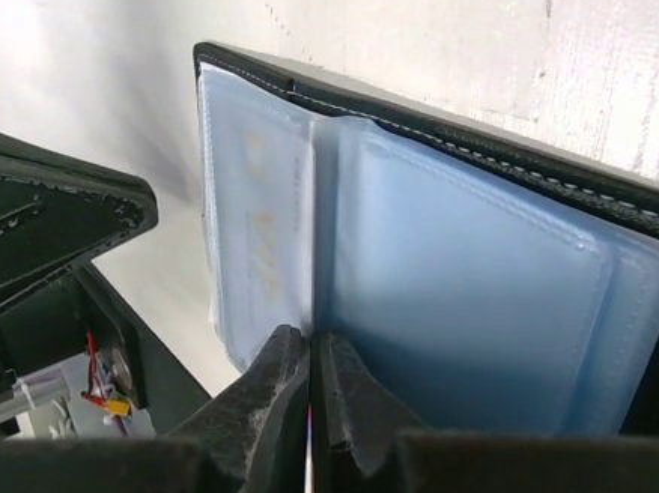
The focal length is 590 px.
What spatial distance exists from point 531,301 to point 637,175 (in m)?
0.03

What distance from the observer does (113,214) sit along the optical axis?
199 millimetres

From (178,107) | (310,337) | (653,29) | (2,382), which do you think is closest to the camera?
(653,29)

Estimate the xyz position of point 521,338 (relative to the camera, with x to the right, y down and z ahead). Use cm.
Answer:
(3.4, 1.6, 10.4)

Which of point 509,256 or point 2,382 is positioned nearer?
point 509,256

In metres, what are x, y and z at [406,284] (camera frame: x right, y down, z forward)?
(0.016, 0.008, 0.124)

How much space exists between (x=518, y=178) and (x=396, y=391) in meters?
0.06

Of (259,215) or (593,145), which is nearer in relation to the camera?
(593,145)

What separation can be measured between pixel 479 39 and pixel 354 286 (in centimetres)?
6.1

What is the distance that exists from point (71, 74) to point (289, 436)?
278 millimetres

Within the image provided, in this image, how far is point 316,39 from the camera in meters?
0.14

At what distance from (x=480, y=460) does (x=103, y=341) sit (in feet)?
1.37

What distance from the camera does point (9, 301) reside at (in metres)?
0.19

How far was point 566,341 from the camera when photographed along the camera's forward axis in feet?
0.32

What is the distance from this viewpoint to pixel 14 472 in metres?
0.03

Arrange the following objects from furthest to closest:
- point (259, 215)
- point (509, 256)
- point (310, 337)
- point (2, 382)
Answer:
1. point (2, 382)
2. point (259, 215)
3. point (310, 337)
4. point (509, 256)

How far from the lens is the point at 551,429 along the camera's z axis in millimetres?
104

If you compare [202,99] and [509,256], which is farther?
[202,99]

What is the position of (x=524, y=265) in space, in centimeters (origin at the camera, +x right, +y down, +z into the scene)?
(3.3, 0.3, 10.0)

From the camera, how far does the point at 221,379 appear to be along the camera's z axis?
0.26 metres

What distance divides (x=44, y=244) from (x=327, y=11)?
12.5 cm

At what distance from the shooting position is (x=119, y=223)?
20.1cm

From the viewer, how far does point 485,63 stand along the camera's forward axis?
103 millimetres
